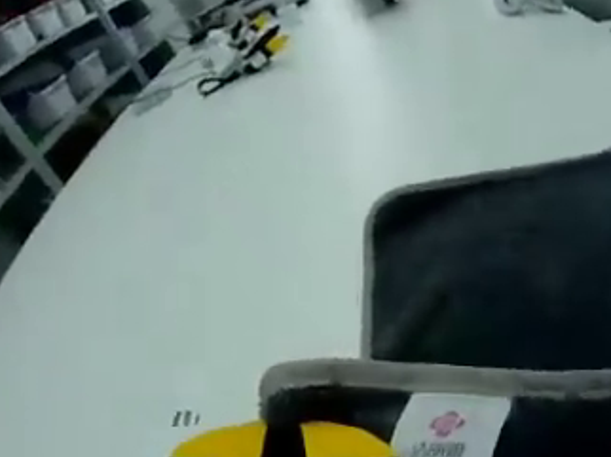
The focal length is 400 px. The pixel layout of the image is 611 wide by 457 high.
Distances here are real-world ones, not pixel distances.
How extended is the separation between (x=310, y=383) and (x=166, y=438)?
227 mm

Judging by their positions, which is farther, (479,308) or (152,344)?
(152,344)

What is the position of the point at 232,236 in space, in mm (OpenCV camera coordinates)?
(-77, 8, 421)

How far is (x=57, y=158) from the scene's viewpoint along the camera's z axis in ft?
7.920

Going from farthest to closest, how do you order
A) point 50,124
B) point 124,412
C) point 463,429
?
point 50,124, point 124,412, point 463,429

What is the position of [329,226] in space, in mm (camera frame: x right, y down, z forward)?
(22, -2, 371)

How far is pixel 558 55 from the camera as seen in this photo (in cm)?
43.4

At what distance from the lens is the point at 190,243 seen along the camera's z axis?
0.445 meters

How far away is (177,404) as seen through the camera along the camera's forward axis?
287 mm

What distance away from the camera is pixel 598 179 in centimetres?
26.4

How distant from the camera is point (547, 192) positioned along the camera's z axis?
0.919 feet

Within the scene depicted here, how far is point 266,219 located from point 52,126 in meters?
2.608

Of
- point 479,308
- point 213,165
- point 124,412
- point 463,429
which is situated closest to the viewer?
point 463,429

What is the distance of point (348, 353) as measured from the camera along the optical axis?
266 mm

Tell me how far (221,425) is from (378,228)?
19.4cm

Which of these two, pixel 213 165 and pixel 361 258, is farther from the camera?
pixel 213 165

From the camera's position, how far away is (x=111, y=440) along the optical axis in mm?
279

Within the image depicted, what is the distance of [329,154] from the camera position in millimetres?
464

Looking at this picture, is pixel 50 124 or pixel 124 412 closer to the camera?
pixel 124 412

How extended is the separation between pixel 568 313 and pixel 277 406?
7.92 inches

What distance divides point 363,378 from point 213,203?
41.1 centimetres

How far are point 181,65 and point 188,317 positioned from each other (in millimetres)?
1209

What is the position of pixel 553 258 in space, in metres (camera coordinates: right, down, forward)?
(0.171, 0.019, 0.239)
